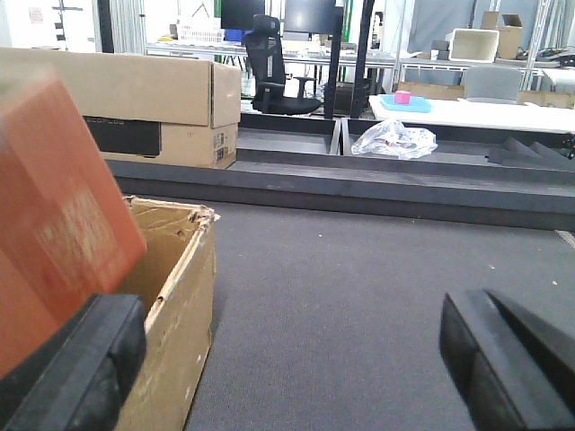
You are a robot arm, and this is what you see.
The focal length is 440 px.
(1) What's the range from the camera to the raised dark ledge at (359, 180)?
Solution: 0.905 metres.
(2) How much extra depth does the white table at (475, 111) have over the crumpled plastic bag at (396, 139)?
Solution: 0.575 metres.
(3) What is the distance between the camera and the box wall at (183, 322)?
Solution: 0.399 metres.
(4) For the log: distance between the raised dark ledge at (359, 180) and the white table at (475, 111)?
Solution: 1.544 metres.
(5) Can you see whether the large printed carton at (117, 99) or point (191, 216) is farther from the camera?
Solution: The large printed carton at (117, 99).
